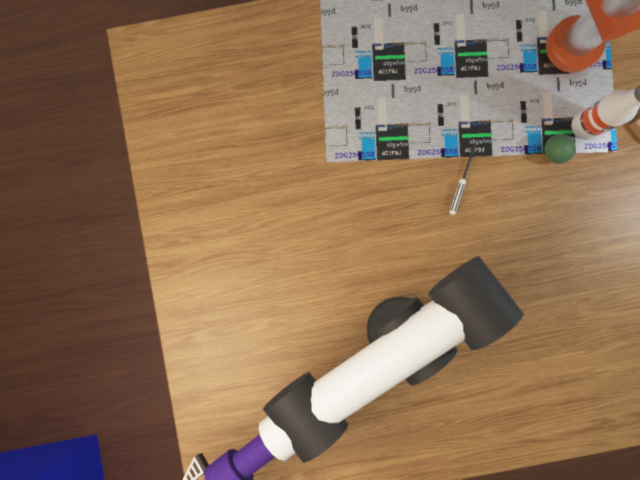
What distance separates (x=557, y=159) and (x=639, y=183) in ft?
0.61

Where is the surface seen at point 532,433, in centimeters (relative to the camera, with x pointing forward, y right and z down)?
(117.3, 41.3, 37.6)

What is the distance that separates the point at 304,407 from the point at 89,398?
1238 mm

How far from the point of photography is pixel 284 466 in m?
1.17

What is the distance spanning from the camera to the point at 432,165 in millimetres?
1203

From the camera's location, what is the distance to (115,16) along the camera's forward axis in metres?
2.01

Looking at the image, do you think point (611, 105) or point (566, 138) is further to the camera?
point (566, 138)

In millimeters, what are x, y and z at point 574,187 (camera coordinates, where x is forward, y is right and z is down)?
(1198, 505, -104)

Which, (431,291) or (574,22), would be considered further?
(574,22)

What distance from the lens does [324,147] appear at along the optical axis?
1.21 metres

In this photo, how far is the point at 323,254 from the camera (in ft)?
3.92

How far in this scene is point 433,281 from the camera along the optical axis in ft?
3.91

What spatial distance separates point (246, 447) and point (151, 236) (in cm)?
45.4

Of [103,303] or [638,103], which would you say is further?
[103,303]

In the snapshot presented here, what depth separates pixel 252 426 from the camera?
3.868 feet

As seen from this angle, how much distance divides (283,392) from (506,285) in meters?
0.49

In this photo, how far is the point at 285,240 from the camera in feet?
3.93
